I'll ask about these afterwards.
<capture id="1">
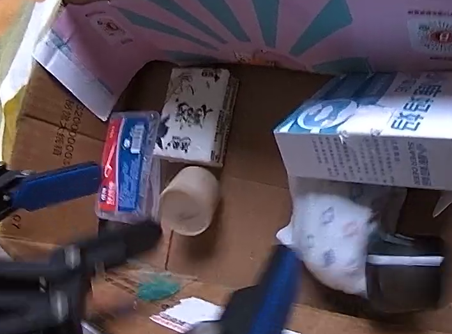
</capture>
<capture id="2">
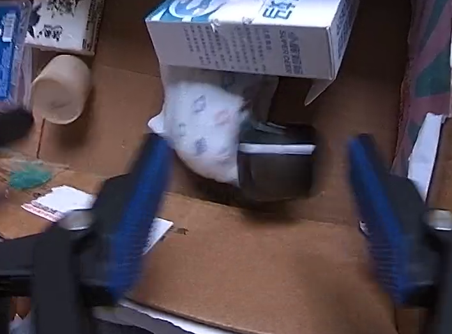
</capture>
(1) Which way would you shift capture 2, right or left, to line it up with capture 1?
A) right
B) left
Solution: A)
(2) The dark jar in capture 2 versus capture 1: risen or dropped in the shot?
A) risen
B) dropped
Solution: A)
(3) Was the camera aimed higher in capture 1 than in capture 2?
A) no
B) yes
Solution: B)
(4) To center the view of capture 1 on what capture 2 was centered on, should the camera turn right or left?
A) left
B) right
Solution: B)
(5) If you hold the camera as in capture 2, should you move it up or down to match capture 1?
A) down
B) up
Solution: B)
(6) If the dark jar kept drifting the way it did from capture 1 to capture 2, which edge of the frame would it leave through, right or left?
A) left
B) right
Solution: A)
